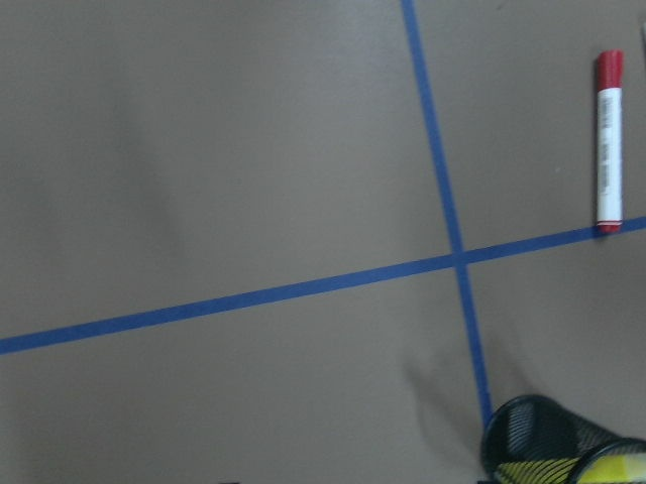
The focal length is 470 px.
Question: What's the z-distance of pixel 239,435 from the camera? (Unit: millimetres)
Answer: ~331 millimetres

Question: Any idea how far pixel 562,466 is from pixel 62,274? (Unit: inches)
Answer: ~14.2 inches

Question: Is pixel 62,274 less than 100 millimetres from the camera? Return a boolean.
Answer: false

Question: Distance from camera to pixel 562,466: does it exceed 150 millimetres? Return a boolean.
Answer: true

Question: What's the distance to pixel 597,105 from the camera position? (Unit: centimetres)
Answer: ~37.7 centimetres

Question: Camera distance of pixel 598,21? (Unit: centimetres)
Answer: ~37.7 centimetres

